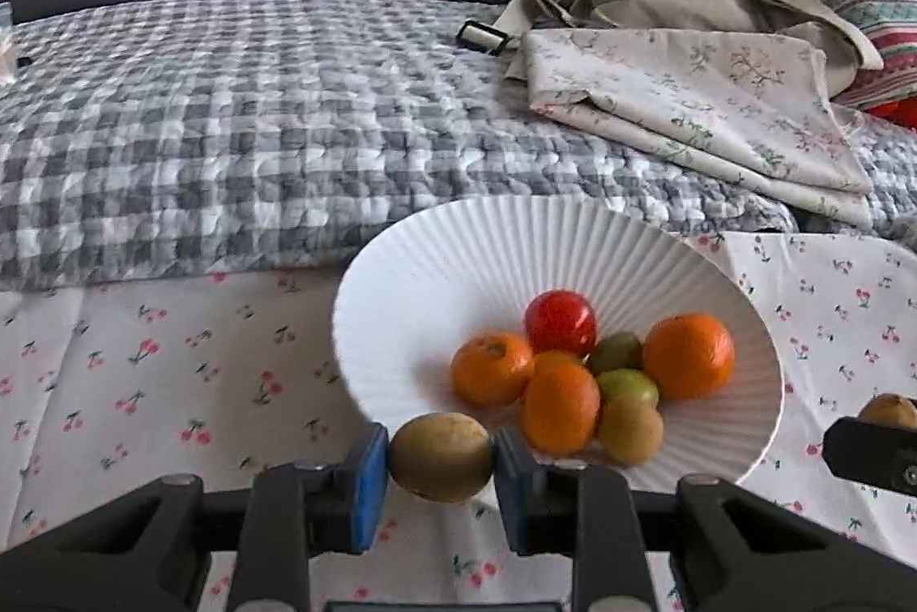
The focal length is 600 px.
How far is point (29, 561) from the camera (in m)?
0.06
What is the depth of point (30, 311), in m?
0.30
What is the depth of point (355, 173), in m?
0.35
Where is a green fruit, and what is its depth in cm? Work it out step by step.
Location: (622, 349)
Edges: (588, 356), (642, 348)
Span in the image = sqrt((642 - 588)**2 + (356 - 348)**2) = 55 px
Actual span ~ 2.6 cm
Distance from the camera = focal length * actual span / span in the image = 600 * 2.6 / 55 = 28.4 cm
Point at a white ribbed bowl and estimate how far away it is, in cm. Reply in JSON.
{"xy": [456, 272], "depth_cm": 31.8}
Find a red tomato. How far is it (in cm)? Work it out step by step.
Location: (560, 316)
Edges: (524, 318), (596, 326)
Span in the image = sqrt((596 - 524)**2 + (326 - 318)**2) = 72 px
Actual span ~ 3.5 cm
Distance from the camera = focal length * actual span / span in the image = 600 * 3.5 / 72 = 29.2 cm
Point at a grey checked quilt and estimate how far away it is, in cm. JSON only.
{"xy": [199, 133], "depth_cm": 34.4}
